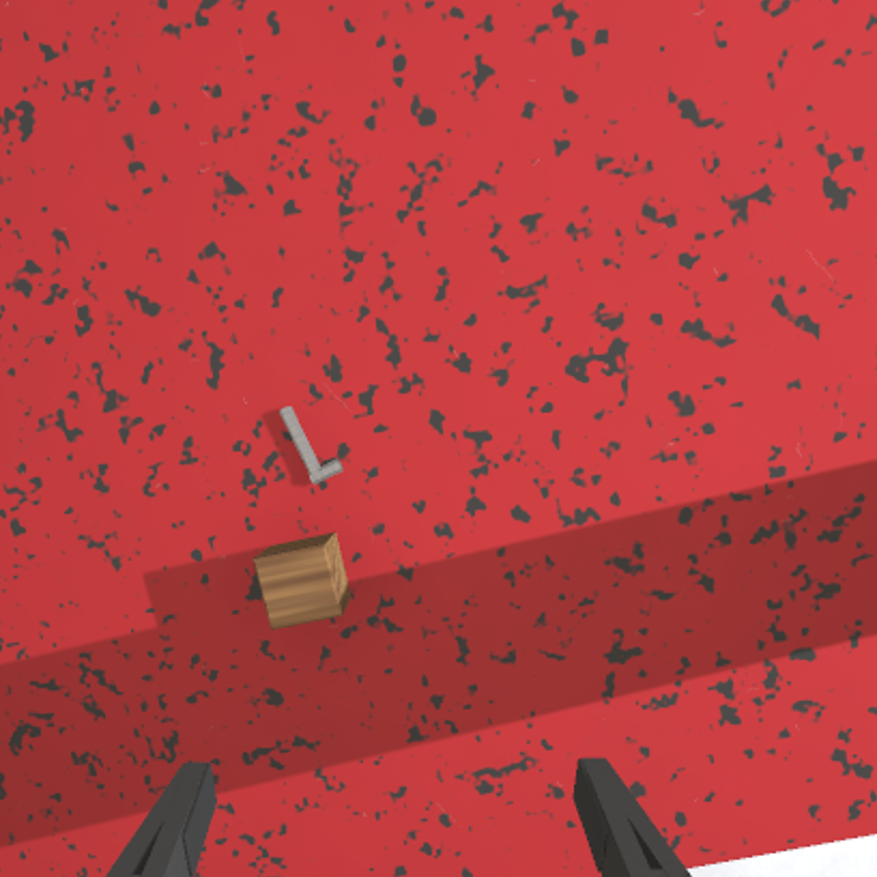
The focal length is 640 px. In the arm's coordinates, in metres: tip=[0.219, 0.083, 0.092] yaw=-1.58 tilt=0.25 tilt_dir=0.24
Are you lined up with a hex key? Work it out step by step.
Hex key: at (306, 450)
Going straight down, the gripper lands at: (417, 559)
Error right in the image ≈ -0.048 m
Error up in the image ≈ 0.050 m
Image right, in the arm's axes = (cos(yaw), sin(yaw)) = (cos(-1.58), sin(-1.58)) = (-0.009, -1.000)
Image up, in the arm's axes = (-sin(yaw), cos(yaw)) = (1.000, -0.009)
Move = error right × image right + error up × image up = -0.048 × (-0.009, -1.000) + 0.050 × (1.000, -0.009) = (0.050, 0.048) m
Target = tip + move = (0.219, 0.083) + (0.050, 0.048) = (0.269, 0.131) m
Length of the move = √(0.050² + 0.048²) = 0.069 m
Lined up (within 0.02 m)? 0.069 ≥ 0.02, so no
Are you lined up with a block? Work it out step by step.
Block: at (302, 581)
Going straight down, the gripper lands at: (417, 559)
Error right in the image ≈ -0.047 m
Error up in the image ≈ -0.002 m
Image right, in the arm's axes = (cos(yaw), sin(yaw)) = (cos(-1.58), sin(-1.58)) = (-0.009, -1.000)
Image up, in the arm's axes = (-sin(yaw), cos(yaw)) = (1.000, -0.009)
Move = error right × image right + error up × image up = -0.047 × (-0.009, -1.000) + (-0.002) × (1.000, -0.009) = (-0.002, 0.047) m
Target = tip + move = (0.219, 0.083) + (-0.002, 0.047) = (0.217, 0.130) m
Length of the move = √((-0.002)² + 0.047²) = 0.047 m
Lined up (within 0.02 m)? 0.047 ≥ 0.02, so no
